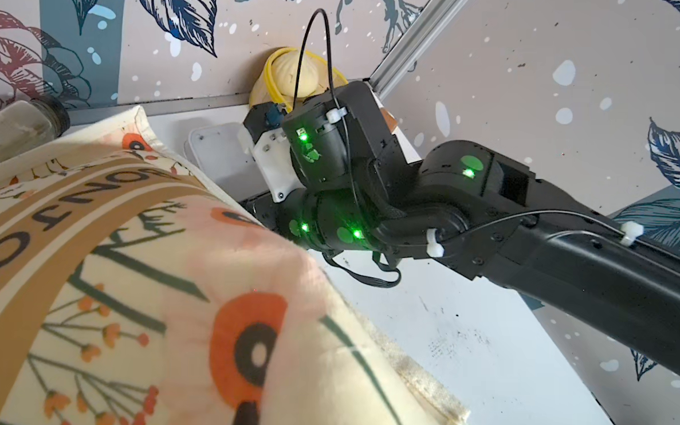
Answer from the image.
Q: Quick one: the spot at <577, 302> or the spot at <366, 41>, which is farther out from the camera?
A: the spot at <366, 41>
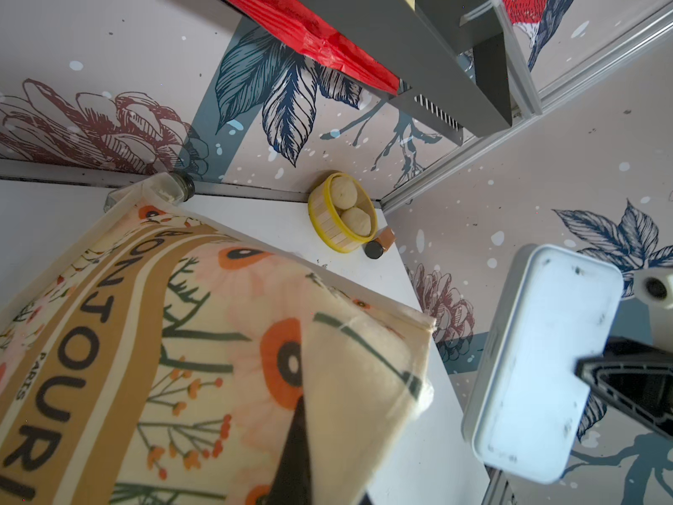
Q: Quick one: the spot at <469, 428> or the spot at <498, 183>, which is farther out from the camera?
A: the spot at <498, 183>
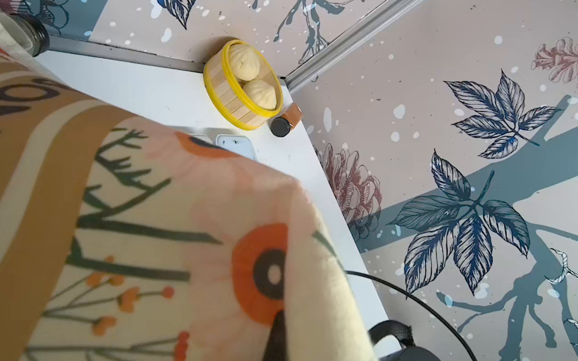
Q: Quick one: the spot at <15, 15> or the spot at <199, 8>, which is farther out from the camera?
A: the spot at <199, 8>
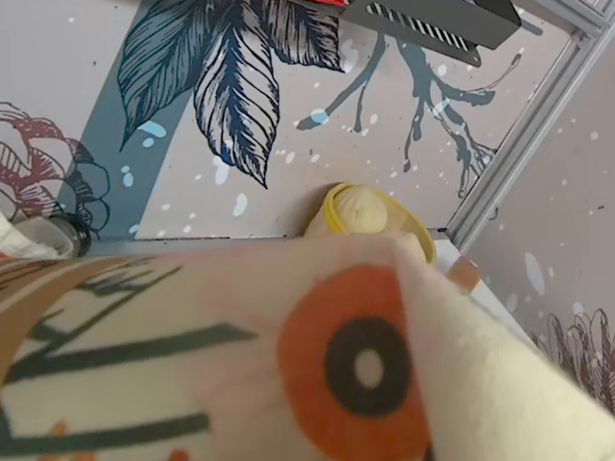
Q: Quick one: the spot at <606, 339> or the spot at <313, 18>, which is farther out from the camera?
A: the spot at <606, 339>
